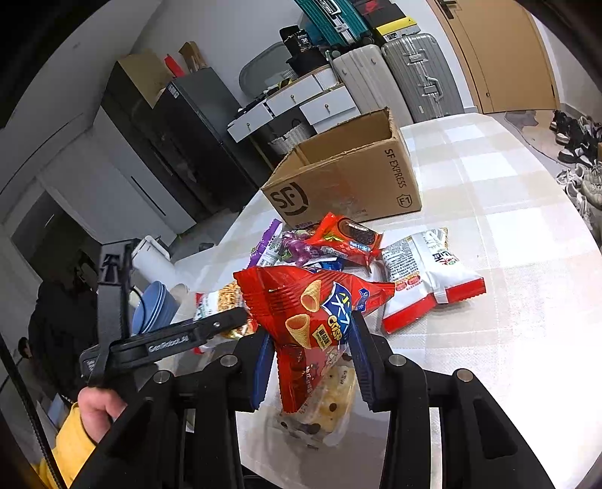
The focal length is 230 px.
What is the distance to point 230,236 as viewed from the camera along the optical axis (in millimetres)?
624

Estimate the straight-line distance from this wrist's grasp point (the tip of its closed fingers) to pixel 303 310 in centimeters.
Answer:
3.4

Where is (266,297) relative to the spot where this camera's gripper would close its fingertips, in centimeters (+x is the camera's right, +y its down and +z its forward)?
(-2.0, -2.2, -3.6)

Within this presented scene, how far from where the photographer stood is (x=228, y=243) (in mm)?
591

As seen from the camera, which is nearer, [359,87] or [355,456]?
[355,456]

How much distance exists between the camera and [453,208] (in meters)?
0.266

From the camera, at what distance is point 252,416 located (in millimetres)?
217

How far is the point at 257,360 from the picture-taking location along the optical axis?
0.078 meters

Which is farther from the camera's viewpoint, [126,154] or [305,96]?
[126,154]

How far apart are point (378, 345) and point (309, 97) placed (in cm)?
173.6

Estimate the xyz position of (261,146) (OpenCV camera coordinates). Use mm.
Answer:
(-486, -1111, 2001)

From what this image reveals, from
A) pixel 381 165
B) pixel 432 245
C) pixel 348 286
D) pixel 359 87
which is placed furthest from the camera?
pixel 359 87

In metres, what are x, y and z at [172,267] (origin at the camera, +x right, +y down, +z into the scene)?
(-0.726, 0.031, 1.045)

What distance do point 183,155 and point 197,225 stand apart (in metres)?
1.269

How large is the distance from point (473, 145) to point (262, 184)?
7.147ft

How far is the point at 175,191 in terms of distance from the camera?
2.730 m

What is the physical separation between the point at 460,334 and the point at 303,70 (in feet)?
5.790

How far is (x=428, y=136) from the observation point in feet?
1.417

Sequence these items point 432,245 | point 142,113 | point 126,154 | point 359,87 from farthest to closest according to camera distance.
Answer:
point 126,154, point 142,113, point 359,87, point 432,245

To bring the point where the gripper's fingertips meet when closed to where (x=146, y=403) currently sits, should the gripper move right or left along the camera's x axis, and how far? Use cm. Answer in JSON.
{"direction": "left", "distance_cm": 5.4}

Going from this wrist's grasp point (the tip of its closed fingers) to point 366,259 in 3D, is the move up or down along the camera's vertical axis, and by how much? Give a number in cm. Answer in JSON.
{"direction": "up", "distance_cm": 3.9}

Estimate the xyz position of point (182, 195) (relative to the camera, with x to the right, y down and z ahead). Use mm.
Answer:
(-1796, -910, 2763)

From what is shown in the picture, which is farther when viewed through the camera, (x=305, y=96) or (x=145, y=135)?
(x=145, y=135)

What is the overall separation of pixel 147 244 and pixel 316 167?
1.040 meters

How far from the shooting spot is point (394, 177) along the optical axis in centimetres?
26.7

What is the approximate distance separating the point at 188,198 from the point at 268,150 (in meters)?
1.471

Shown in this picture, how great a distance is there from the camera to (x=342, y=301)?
114 millimetres
